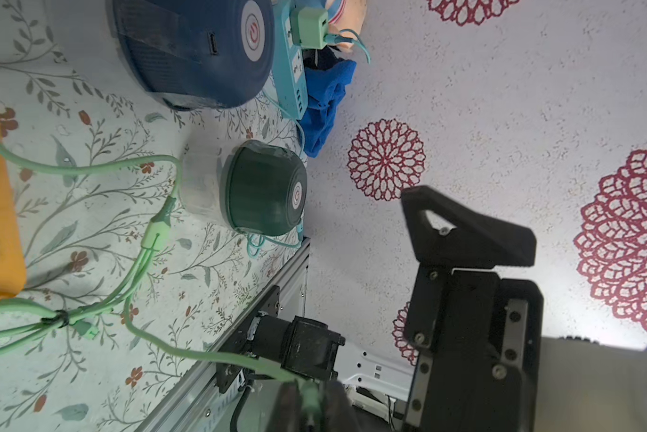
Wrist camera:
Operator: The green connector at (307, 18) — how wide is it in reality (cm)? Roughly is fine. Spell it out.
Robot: Five centimetres
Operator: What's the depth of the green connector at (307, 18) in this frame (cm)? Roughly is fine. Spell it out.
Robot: Forty-one centimetres
